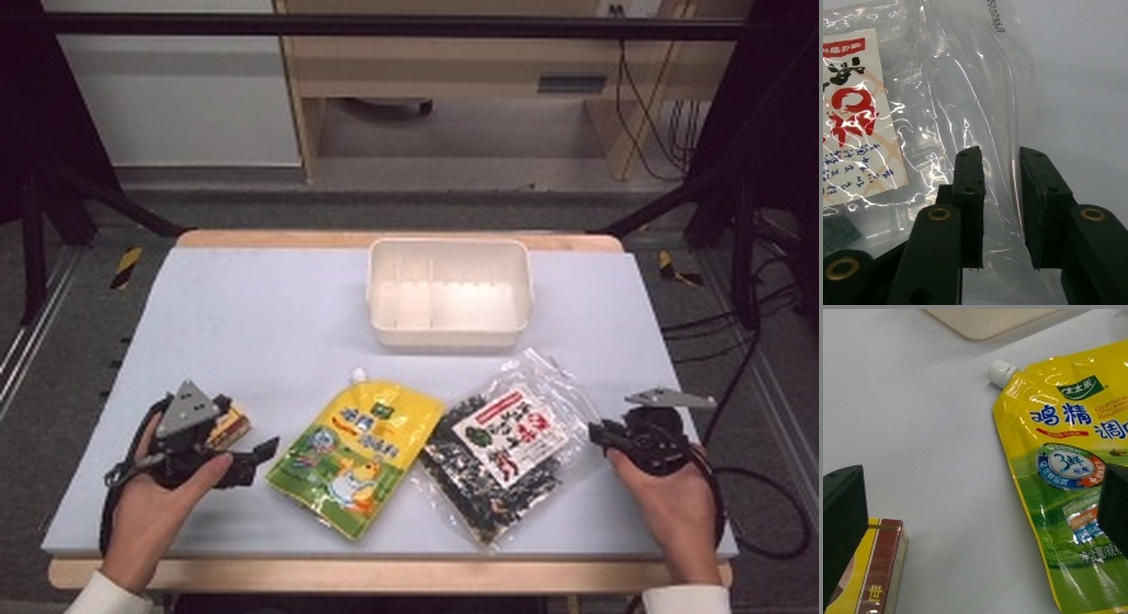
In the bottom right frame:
> Give me the direct distance from the pouch near 1098,455 to point 1073,407.
a: 5 centimetres
b: 3 centimetres
c: 1 centimetre
d: 2 centimetres
a: 5 centimetres
> Give me the direct distance from the small yellow-and-red box near 875,576 to point 870,434.
a: 38 centimetres
b: 11 centimetres
c: 21 centimetres
b: 11 centimetres
> Give me the direct distance from point 913,402 to point 915,498.
a: 20 centimetres
b: 9 centimetres
b: 9 centimetres
> Give me the direct distance from point 1048,437 to point 949,582.
a: 11 centimetres
b: 2 centimetres
c: 6 centimetres
d: 4 centimetres
a: 11 centimetres
> Check whether the distance from the camera to the pouch near 1098,455 exceeds 7 centimetres.
a: Yes
b: No
a: Yes
> Is the small yellow-and-red box near 875,576 more remote from the camera than point 938,470?
a: Yes
b: No
b: No
